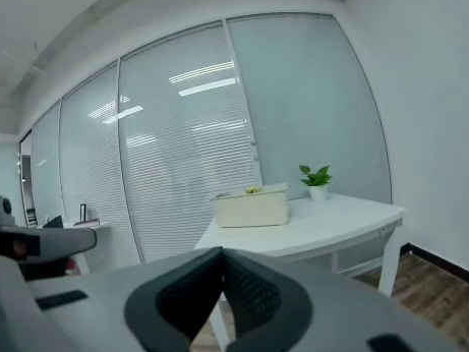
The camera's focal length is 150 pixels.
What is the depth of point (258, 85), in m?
1.027
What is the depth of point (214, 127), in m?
1.064
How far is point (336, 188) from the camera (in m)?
0.968
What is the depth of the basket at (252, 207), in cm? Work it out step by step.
True size ≈ 31.7 cm
Opposite edges: (214, 209), (287, 203)
Size in the image = √((287 - 214)² + (209 - 203)²) = 73 px
Depth = focal length × true size / size in the image = 150 × 31.7 / 73 = 65.1 cm
